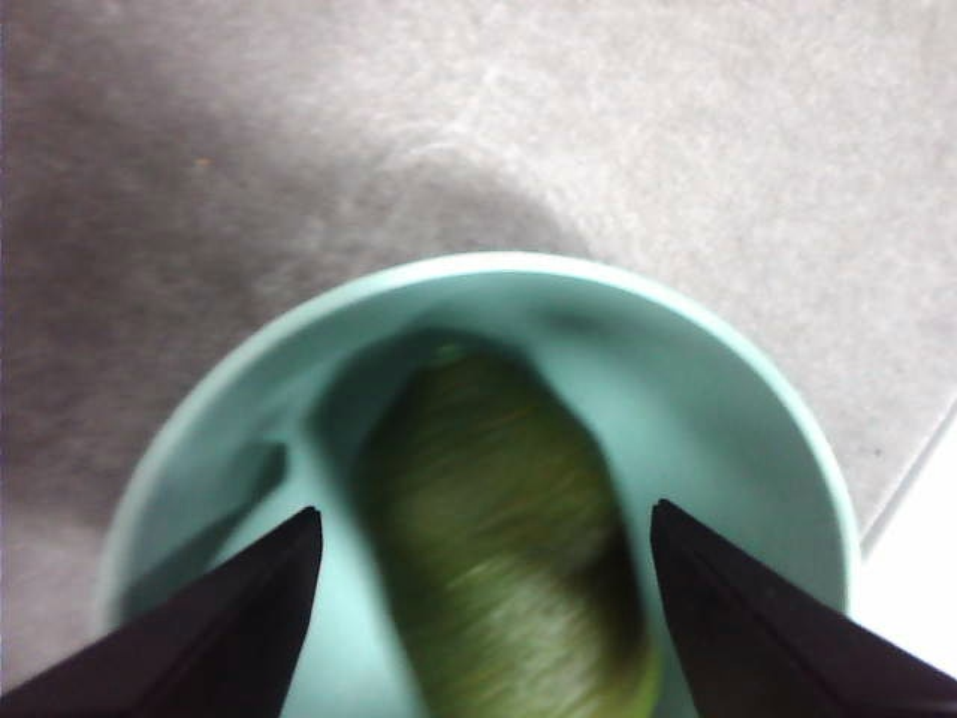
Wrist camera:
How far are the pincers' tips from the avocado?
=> Distance is 1.3 centimeters.
